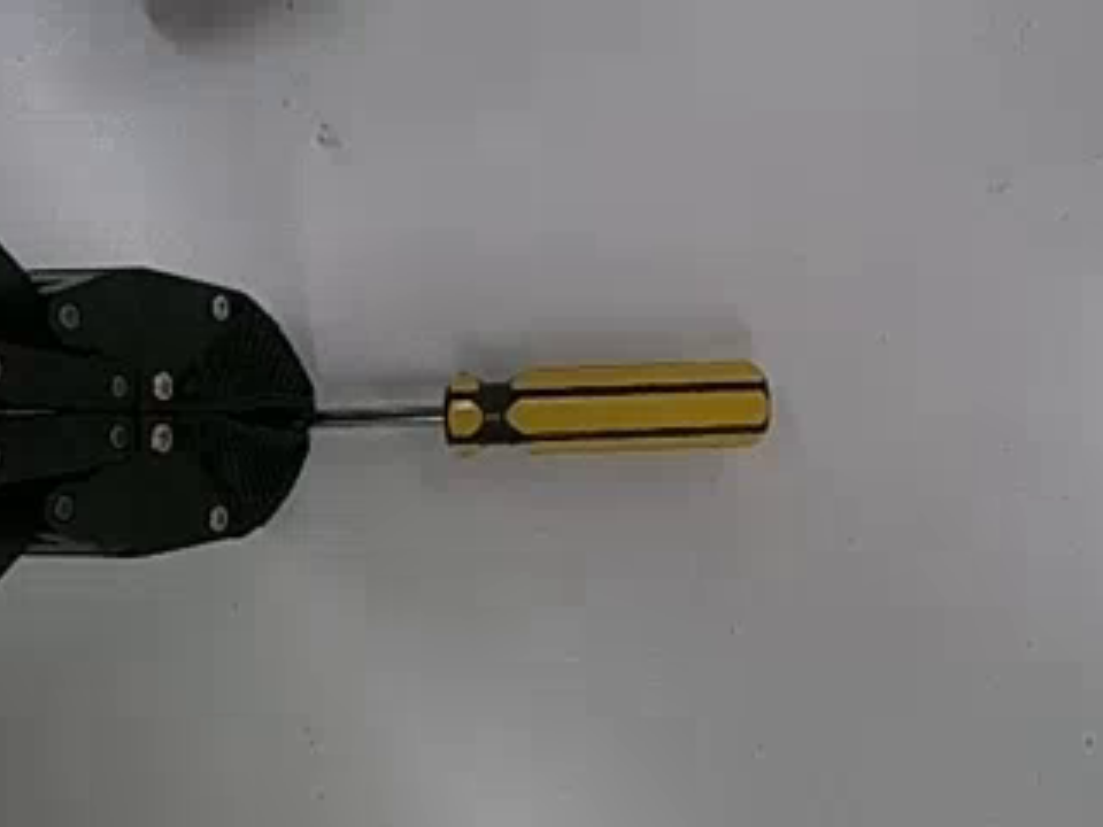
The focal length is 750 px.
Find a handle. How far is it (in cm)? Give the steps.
Location: (625, 408)
Endpoints: (445, 414), (769, 403)
Apparent span = √((769 - 445)² + (414 - 403)²) = 324 px
Real span ≈ 7.5 cm
Depth = focal length × real span / apparent span = 750 × 7.5 / 324 = 17.4 cm
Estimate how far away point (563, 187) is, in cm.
19.4
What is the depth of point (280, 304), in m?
0.193
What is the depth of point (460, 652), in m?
0.199
